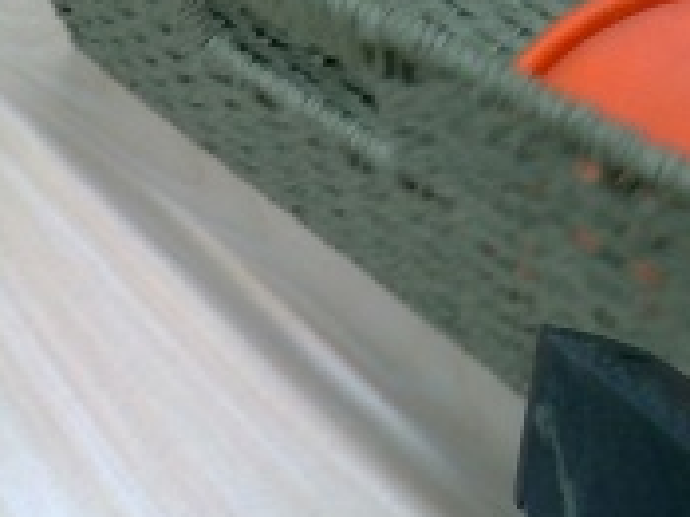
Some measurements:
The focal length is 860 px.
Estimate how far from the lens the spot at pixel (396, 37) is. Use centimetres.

17.9 cm

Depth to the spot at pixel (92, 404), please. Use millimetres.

289 mm

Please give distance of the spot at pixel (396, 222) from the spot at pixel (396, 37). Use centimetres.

7.5 cm

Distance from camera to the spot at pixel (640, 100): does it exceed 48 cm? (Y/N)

N

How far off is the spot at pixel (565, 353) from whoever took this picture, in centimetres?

9.9 cm

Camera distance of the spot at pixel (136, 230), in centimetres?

32.8 cm

